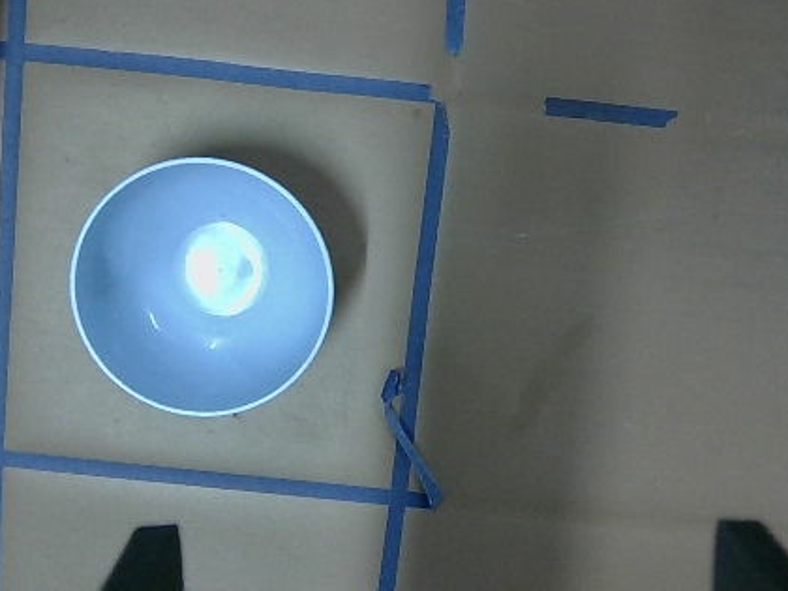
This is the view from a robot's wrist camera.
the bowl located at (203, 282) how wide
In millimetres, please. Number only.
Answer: 135
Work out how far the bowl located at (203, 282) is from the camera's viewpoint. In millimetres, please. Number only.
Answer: 494
